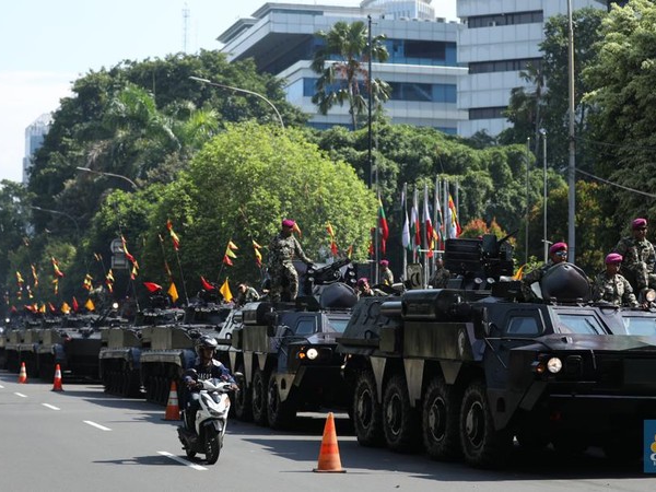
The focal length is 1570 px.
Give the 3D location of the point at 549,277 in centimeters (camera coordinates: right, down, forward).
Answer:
(241, 34, 1716)

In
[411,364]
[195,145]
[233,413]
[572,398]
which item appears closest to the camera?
[572,398]

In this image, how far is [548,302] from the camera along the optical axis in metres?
17.0

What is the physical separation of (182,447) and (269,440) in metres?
2.07

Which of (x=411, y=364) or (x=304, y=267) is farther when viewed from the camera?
(x=304, y=267)

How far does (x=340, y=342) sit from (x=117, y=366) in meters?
16.5

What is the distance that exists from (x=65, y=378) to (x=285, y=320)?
87.5 ft

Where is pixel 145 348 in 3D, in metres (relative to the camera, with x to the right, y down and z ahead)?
(-3.97, 2.23, 34.10)

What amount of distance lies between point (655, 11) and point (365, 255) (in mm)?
14679

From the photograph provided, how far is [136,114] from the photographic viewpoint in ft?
238

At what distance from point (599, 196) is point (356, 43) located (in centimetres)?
3350

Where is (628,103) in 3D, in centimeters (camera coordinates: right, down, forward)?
(864, -411, 4539)

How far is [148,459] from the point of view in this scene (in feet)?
59.1

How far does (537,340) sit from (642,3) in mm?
32835

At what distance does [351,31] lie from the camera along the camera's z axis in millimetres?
79370

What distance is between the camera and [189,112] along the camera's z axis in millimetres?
73669

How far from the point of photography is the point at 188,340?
29.8 metres

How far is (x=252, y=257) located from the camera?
5364cm

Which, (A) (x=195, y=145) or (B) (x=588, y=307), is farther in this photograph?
(A) (x=195, y=145)

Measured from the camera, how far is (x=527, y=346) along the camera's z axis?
15.9 meters

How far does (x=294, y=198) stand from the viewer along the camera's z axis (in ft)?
175

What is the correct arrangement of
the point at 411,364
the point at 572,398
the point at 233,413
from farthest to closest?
the point at 233,413 → the point at 411,364 → the point at 572,398

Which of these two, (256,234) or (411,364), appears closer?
(411,364)
